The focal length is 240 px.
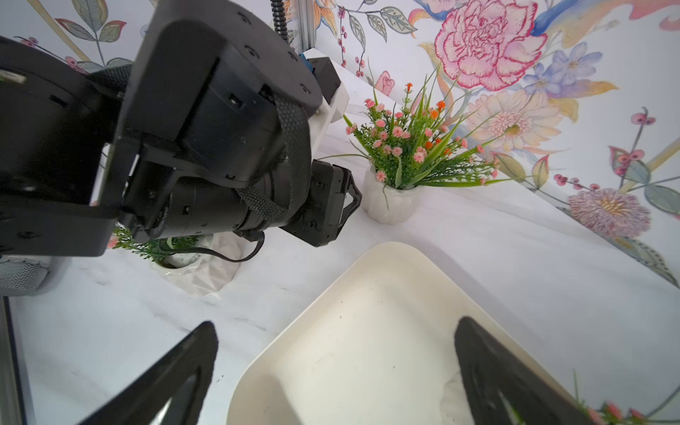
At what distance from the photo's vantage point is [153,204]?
112mm

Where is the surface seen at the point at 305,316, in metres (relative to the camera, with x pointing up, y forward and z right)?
(-0.113, 0.258, -0.029)

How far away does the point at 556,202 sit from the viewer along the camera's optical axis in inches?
16.33

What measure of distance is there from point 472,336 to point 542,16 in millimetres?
427

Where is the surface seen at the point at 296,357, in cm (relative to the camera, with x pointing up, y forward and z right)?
(-17.5, 29.0, -4.3)

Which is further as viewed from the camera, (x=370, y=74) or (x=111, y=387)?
(x=370, y=74)

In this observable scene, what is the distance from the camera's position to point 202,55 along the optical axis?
8.0 centimetres

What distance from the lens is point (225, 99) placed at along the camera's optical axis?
0.287ft

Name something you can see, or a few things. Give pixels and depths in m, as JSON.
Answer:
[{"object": "cream storage box", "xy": [368, 331], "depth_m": 0.306}]

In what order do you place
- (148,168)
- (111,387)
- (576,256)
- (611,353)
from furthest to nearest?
1. (576,256)
2. (611,353)
3. (111,387)
4. (148,168)

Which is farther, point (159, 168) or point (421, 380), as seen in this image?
point (421, 380)

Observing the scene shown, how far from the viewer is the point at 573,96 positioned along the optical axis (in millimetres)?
330

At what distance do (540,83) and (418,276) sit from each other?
323mm

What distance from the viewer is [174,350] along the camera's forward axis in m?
0.08

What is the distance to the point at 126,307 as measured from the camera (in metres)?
0.32

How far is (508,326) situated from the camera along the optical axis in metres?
0.31

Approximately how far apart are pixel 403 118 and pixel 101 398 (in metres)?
0.45

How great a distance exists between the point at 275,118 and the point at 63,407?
404 mm
